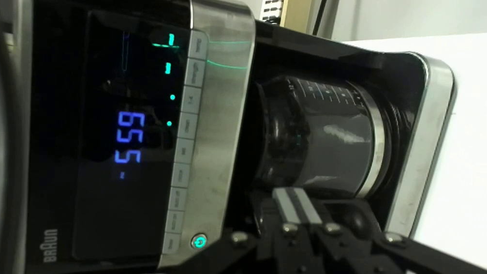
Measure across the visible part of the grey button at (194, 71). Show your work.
Real size ≈ 1.5 cm
Edge pixels: (193, 85), (196, 59)
Size in pixels = √((196 − 193)² + (85 − 59)²) = 26 px
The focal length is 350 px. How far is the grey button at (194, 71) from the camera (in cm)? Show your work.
Depth = focal length × real size / size in pixels = 350 × 1.5 / 26 = 20.2 cm
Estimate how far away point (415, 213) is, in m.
0.348
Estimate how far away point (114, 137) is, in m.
0.207
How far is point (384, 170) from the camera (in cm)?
32.1
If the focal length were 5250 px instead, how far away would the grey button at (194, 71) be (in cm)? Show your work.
Depth = focal length × real size / size in pixels = 5250 × 1.5 / 26 = 302.9 cm
